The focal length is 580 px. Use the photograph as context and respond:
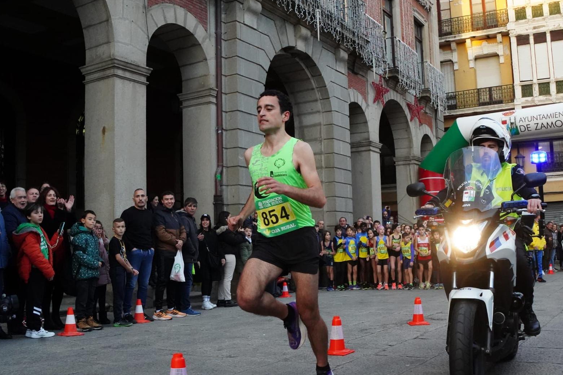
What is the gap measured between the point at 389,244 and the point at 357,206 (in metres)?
3.99

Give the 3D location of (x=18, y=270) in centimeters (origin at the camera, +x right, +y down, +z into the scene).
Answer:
(-320, 102, 726)

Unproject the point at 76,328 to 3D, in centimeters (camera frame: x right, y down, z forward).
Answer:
(-263, 182, 760)

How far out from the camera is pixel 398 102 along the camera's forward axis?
69.7 feet

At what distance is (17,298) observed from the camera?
778 centimetres

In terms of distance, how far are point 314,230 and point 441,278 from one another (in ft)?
3.19

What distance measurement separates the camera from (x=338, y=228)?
1527 cm

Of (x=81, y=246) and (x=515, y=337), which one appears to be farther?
(x=81, y=246)

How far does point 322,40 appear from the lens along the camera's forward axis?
16.3m

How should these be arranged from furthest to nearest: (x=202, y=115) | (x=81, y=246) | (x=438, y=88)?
(x=438, y=88) > (x=202, y=115) > (x=81, y=246)

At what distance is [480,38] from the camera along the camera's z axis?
3073 cm

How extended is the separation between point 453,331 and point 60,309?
729 cm

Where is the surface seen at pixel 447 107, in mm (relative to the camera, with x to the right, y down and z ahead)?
(8547, -4105, 29900)

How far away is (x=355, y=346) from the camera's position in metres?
5.71

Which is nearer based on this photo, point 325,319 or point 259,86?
point 325,319

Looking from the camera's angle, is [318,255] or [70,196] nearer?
[318,255]

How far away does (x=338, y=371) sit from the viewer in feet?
14.9

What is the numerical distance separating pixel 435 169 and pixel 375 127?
2573mm

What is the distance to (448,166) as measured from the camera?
14.1 ft

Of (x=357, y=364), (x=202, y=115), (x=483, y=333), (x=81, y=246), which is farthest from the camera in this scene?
(x=202, y=115)

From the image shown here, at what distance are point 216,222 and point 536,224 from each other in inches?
345

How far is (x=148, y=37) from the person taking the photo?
441 inches

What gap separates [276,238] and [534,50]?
29.2 meters
